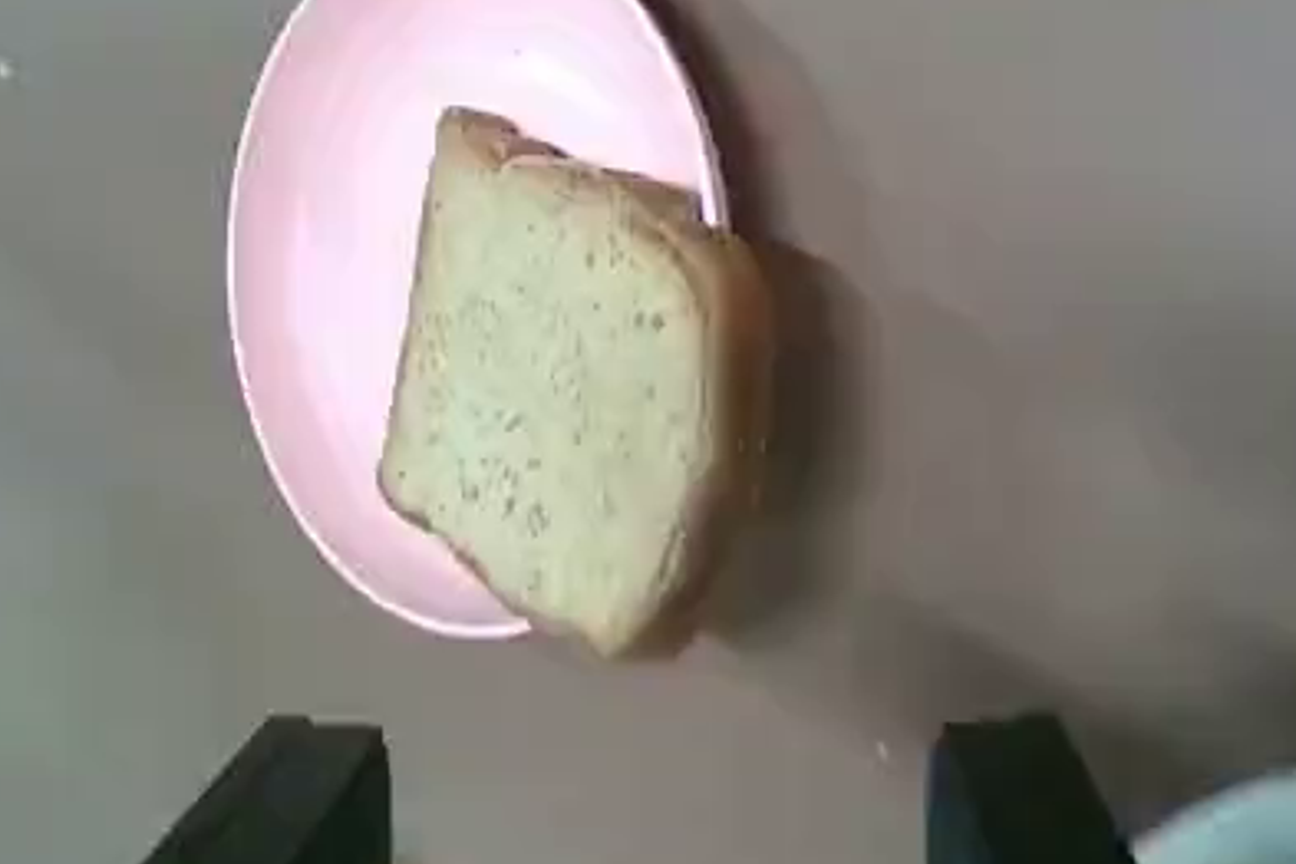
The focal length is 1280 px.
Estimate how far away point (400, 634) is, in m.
0.409
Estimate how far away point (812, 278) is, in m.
0.311
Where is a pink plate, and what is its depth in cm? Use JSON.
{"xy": [469, 4], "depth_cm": 36.0}
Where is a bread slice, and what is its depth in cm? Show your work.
Pixel: (582, 394)
Edges: (542, 626), (618, 174)
Apparent size = sqrt((618 - 542)^2 + (626 - 174)^2) = 458 px
Real size: about 10.7 cm
Distance = focal length * real size / apparent size = 1280 * 10.7 / 458 = 29.9 cm
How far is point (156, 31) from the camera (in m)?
0.481
